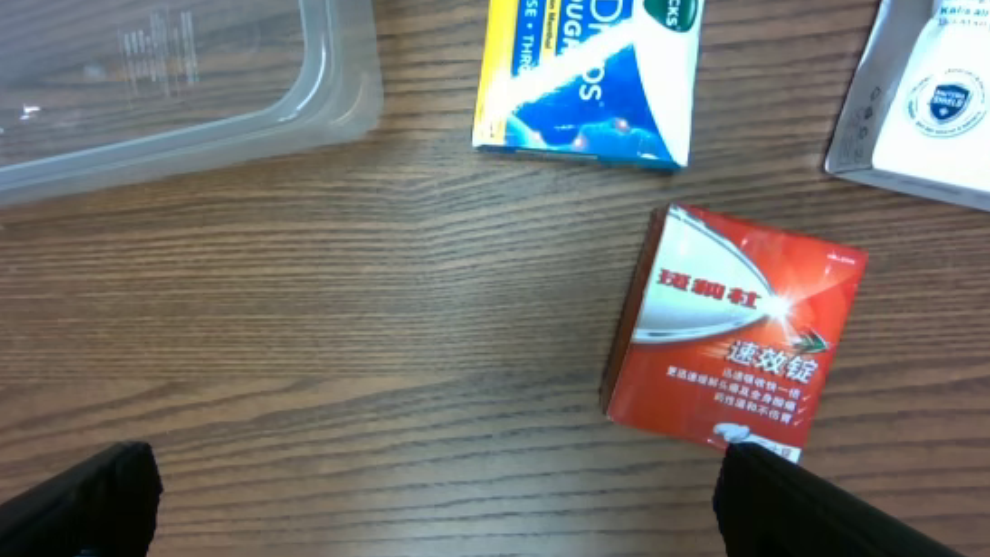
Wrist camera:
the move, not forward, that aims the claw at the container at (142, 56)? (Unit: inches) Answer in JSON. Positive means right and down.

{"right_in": -5.7, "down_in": -1.7}

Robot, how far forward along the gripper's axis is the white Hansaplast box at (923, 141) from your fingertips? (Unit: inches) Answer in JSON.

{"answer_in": 4.8}

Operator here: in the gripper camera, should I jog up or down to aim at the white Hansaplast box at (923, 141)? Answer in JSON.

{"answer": "up"}

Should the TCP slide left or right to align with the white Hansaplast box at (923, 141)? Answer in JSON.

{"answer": "right"}

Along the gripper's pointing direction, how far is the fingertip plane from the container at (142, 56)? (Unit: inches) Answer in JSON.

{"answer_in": 9.3}

